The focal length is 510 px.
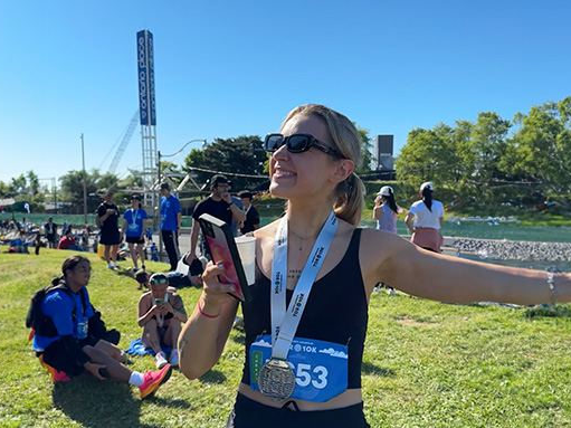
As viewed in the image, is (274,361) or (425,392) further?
(425,392)

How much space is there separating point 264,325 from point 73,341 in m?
3.98

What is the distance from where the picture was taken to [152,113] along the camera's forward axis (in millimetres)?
30300

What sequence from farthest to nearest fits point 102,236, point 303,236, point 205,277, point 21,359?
point 102,236 → point 21,359 → point 303,236 → point 205,277

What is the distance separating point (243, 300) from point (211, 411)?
333 cm

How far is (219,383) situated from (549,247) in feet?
90.7

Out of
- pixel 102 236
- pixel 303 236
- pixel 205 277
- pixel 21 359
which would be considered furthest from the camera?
pixel 102 236

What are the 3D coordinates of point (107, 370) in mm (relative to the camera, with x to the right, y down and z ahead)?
(-1755, 1545, 5068)

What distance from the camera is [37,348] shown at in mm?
5083

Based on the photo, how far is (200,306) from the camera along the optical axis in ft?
5.57

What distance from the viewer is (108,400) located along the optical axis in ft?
15.8

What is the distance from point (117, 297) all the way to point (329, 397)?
331 inches

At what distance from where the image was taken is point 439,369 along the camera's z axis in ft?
17.5

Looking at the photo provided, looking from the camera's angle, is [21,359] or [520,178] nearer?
[21,359]

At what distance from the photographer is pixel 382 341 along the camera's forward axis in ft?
20.8

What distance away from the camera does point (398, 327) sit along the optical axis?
693cm

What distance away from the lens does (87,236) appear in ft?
85.4

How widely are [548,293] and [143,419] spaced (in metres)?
3.74

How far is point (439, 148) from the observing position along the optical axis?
218 ft

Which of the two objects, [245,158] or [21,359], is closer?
[21,359]

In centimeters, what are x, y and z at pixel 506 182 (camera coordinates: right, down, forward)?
(2732, -386, 6375)

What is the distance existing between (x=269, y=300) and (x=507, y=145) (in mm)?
69973

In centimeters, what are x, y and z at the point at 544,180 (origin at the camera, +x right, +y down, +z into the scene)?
(3155, -407, 6284)
